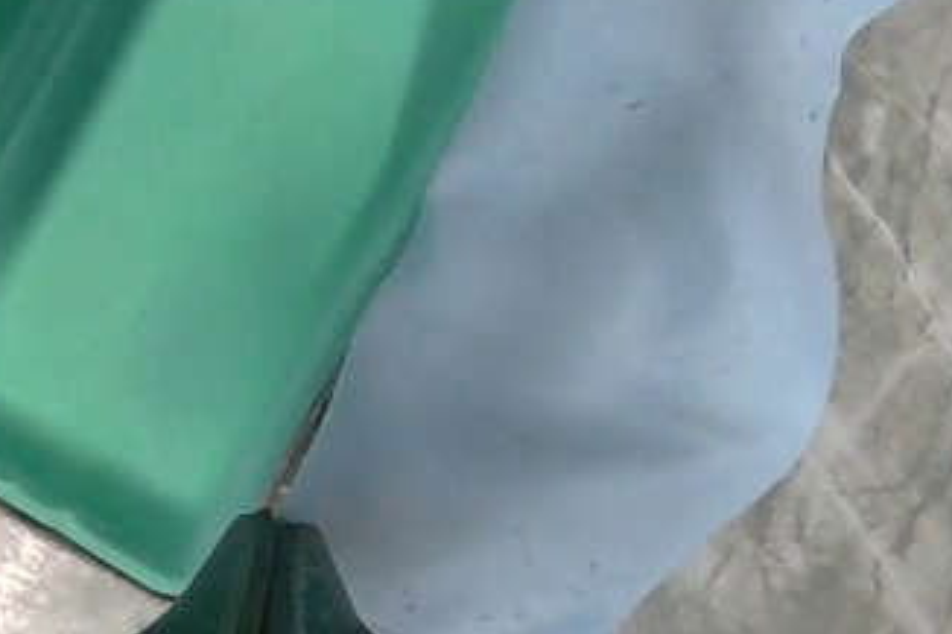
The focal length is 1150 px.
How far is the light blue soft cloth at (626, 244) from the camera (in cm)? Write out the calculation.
True size ≈ 6.4 cm
Opposite edges: (441, 161), (837, 340)
Size in pixels = √((837 - 441)² + (340 - 161)²) = 435 px
Distance from the camera = focal length · true size / size in pixels = 1150 · 6.4 / 435 = 16.9 cm
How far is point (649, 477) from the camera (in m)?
0.17
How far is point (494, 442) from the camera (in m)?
0.16
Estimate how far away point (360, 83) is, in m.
0.18
